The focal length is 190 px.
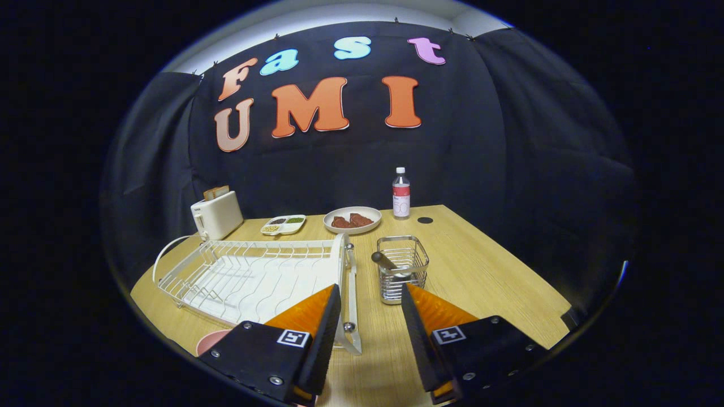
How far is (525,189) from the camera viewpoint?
0.608 meters

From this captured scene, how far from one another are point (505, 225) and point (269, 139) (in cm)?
123.4

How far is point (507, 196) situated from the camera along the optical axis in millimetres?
733

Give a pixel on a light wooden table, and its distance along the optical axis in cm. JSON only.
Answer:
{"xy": [498, 277], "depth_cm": 27.8}

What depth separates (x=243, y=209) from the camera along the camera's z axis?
0.778m

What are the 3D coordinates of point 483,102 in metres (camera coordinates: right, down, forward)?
(0.546, -0.586, 0.590)

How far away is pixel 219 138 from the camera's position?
2.113 ft

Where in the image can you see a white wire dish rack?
[248,277]

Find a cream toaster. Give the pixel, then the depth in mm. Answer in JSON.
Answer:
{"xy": [218, 215], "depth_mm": 478}

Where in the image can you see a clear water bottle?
[401, 193]

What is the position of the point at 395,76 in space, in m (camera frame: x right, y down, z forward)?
(0.115, -0.647, 0.574)

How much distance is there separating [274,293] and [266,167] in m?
0.646

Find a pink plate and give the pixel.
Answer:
[210,340]

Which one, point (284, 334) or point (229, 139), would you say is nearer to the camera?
point (284, 334)

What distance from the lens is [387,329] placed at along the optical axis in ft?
0.677

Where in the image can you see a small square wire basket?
(403,268)

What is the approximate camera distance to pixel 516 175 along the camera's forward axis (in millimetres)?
646

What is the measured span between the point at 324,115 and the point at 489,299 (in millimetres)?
831

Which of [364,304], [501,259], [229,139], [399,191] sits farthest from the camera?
[229,139]

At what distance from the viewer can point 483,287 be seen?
0.859 feet

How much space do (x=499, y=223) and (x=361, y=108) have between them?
0.918 metres

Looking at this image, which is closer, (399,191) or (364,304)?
(364,304)

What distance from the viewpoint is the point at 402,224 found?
572mm
